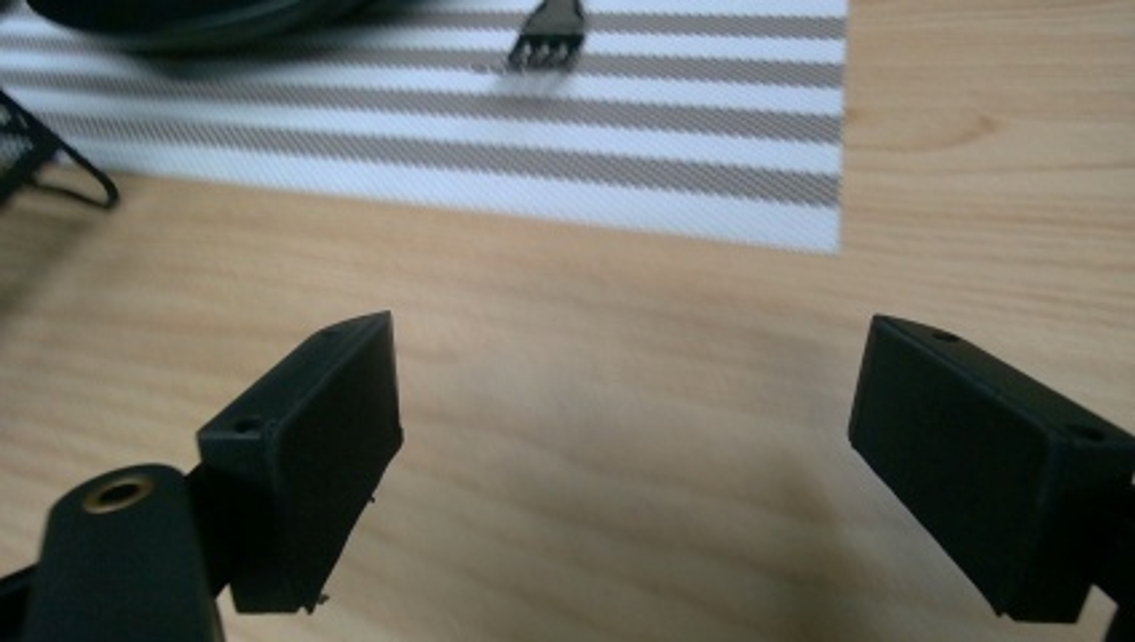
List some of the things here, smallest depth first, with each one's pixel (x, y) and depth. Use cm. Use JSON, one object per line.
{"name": "striped placemat", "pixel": [708, 119], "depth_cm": 17.0}
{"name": "black fork", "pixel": [552, 36], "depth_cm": 19.7}

